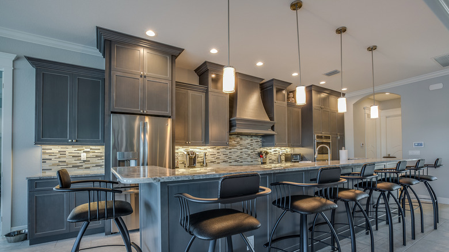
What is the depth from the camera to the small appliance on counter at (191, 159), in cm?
418.0
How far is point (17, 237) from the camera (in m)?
2.797
